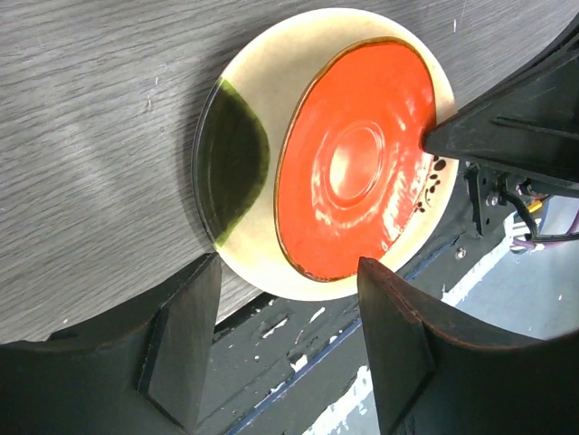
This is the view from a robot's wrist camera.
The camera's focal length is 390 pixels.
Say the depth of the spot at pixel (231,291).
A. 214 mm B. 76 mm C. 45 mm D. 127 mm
A
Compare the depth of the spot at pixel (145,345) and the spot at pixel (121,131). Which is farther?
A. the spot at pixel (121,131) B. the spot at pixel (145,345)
A
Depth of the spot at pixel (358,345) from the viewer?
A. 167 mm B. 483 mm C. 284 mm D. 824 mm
C
